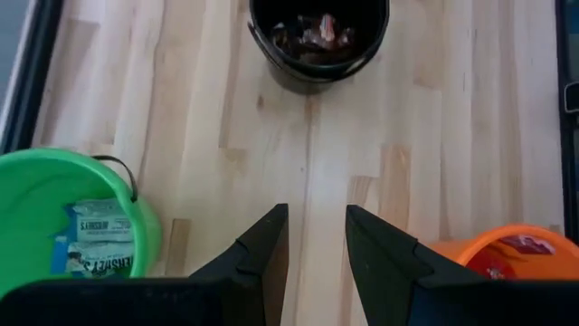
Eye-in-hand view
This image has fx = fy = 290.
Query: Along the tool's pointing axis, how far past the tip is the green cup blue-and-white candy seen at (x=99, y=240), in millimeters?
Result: 170 mm ahead.
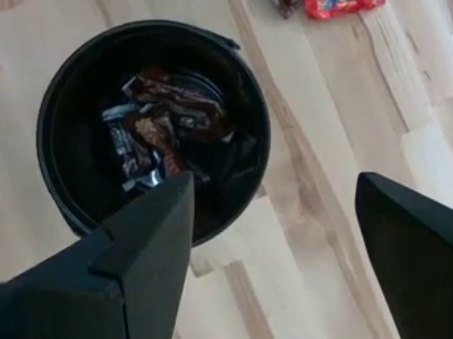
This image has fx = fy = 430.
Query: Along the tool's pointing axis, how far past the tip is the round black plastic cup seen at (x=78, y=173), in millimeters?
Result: 185 mm ahead.
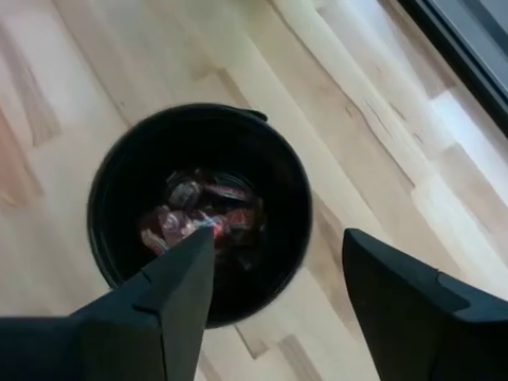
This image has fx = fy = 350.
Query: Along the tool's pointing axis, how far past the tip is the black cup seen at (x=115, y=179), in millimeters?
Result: 130 mm ahead.
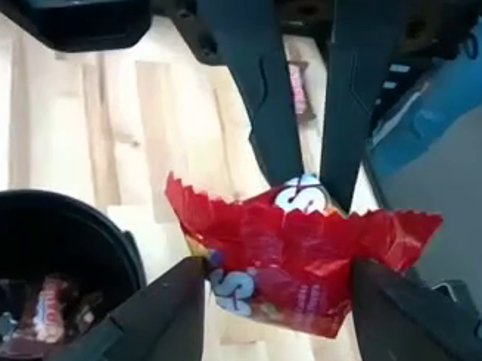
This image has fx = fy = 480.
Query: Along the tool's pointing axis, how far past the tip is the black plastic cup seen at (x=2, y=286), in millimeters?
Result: 224 mm ahead.
